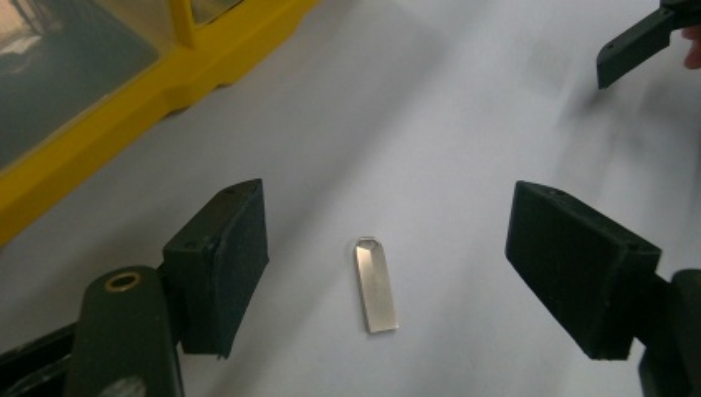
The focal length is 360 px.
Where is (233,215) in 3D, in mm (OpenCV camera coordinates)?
(-26, 4, 79)

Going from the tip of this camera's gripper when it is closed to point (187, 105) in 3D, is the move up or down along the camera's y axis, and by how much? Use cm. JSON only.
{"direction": "up", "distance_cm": 4.3}

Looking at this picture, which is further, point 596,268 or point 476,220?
point 476,220

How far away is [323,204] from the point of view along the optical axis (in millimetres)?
161

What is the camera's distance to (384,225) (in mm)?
164

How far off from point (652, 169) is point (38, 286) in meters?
0.31

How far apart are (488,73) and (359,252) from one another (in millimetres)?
145

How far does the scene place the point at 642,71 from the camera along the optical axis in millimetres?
254

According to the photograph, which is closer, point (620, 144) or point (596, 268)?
point (596, 268)

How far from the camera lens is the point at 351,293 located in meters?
0.15

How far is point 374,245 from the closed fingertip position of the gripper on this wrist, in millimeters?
50

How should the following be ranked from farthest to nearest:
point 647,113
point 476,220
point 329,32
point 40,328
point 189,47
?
point 647,113 → point 329,32 → point 476,220 → point 189,47 → point 40,328

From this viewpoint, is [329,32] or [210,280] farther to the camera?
[329,32]

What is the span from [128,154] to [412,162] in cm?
12.9

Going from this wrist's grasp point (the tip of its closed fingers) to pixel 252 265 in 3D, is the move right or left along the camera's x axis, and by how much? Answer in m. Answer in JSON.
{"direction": "left", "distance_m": 0.034}

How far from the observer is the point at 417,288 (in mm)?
155

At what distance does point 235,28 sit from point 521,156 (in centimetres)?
16.1

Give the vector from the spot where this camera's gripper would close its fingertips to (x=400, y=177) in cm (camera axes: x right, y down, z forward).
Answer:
(1.5, -1.2, 6.5)

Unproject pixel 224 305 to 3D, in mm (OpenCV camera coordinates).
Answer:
(-25, 21, 72)

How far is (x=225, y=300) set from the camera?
0.240ft

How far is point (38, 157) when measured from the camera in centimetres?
11.7

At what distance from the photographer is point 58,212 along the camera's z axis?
0.446 feet

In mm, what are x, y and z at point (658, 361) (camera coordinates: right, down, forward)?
(56, 29, 64)

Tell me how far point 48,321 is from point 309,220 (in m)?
0.10

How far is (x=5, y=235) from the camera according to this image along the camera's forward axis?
0.12 metres

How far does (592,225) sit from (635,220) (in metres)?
0.17

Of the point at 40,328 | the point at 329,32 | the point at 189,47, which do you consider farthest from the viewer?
the point at 329,32
